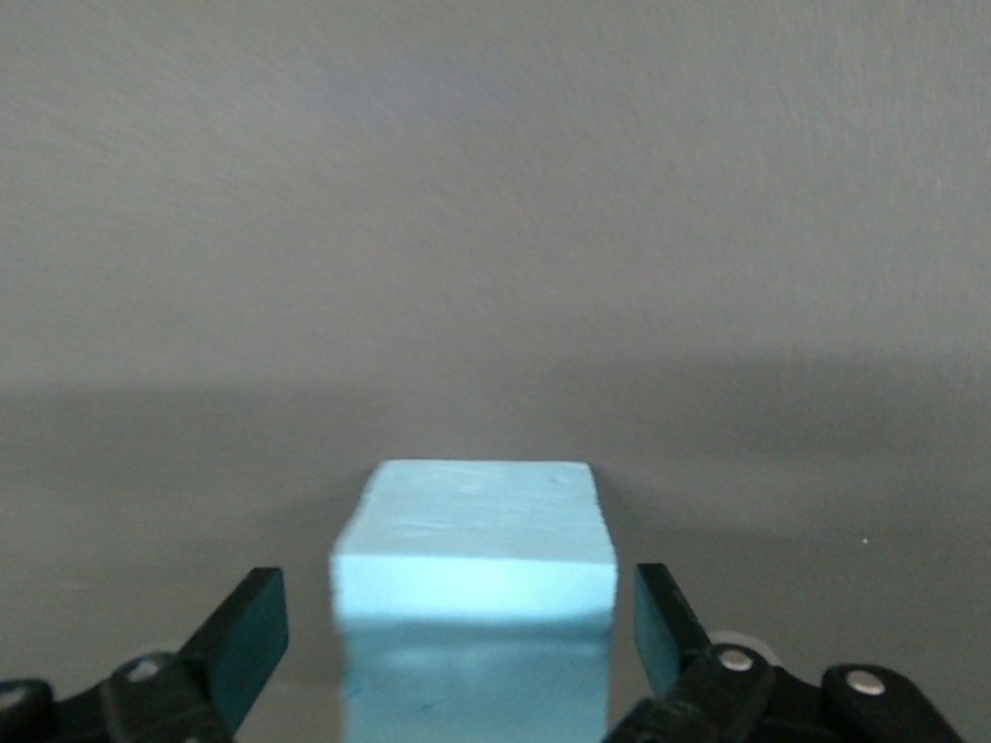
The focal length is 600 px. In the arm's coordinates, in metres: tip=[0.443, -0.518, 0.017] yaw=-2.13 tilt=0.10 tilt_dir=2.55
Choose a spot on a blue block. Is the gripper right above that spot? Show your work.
Blue block: pixel (473, 596)
Spot straight below the gripper: (462, 605)
Error right in the image ≈ 0.005 m
Error up in the image ≈ 0.017 m
Image right, in the arm's axes = (cos(yaw), sin(yaw)) = (cos(-2.13), sin(-2.13)) = (-0.531, -0.848)
Image up, in the arm's axes = (-sin(yaw), cos(yaw)) = (0.848, -0.531)
Move = error right * image right + error up * image up = 0.005 * (-0.531, -0.848) + 0.017 * (0.848, -0.531) = (0.012, -0.013) m
New position = tip + move = (0.443, -0.518) + (0.012, -0.013) = (0.455, -0.531) m
Distance to move = sqrt(0.012^2 + (-0.013)^2) = 0.018 m
Lined up (within 0.02 m)? 0.018 < 0.02, so yes
